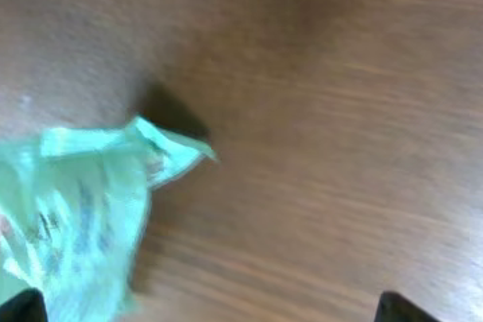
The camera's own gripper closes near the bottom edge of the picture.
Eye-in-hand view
The depth at the teal packet located at column 69, row 179 is 0.152 metres.
In this image, the teal packet located at column 69, row 179 sits on the gripper's left.
